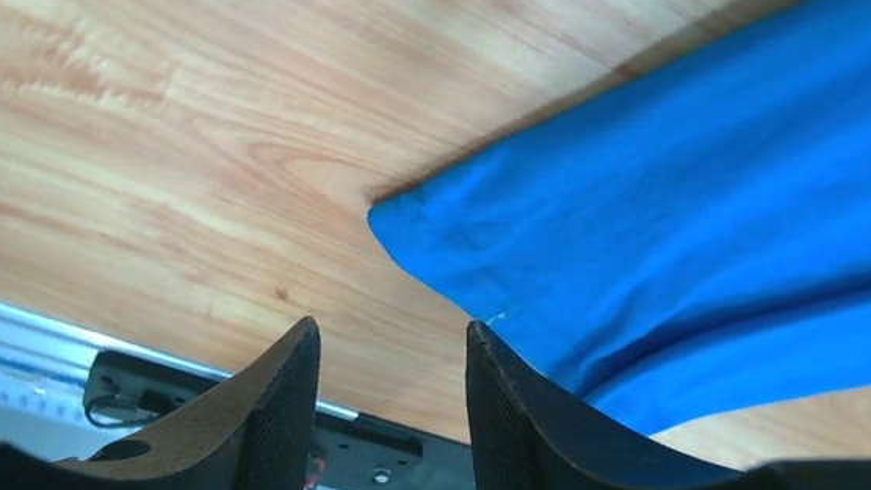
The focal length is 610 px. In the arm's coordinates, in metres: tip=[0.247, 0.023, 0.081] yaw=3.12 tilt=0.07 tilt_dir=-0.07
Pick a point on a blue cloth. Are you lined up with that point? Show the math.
Blue cloth: at (672, 245)
Going straight down, the gripper lands at: (410, 137)
Error right in the picture ≈ 0.096 m
Error up in the picture ≈ -0.039 m
Picture right, in the arm's axes = (cos(yaw), sin(yaw)) = (cos(3.12), sin(3.12)) = (-1.000, 0.022)
Picture up, in the arm's axes = (-sin(yaw), cos(yaw)) = (-0.022, -1.000)
Move = error right · picture right + error up · picture up = 0.096 · (-1.000, 0.022) + (-0.039) · (-0.022, -1.000) = (-0.095, 0.041) m
Target = tip + move = (0.247, 0.023) + (-0.095, 0.041) = (0.152, 0.064) m
Distance to move = √((-0.095)² + 0.041²) = 0.103 m
Lined up (within 0.02 m)? 0.103 ≥ 0.02, so no
